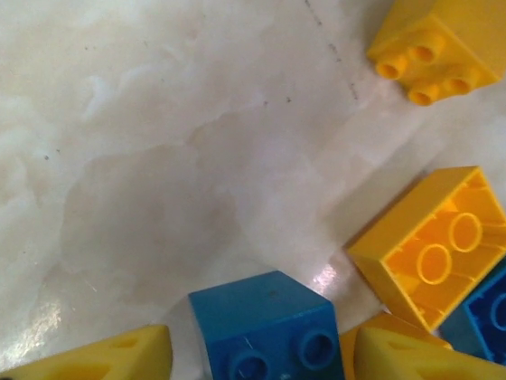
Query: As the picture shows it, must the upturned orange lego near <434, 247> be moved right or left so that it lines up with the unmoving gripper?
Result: Left
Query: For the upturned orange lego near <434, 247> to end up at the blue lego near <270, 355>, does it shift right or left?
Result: Left
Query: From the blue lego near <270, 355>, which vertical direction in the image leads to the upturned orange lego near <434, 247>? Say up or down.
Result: Up
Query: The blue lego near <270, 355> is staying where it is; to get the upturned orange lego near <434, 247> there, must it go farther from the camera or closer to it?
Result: Closer
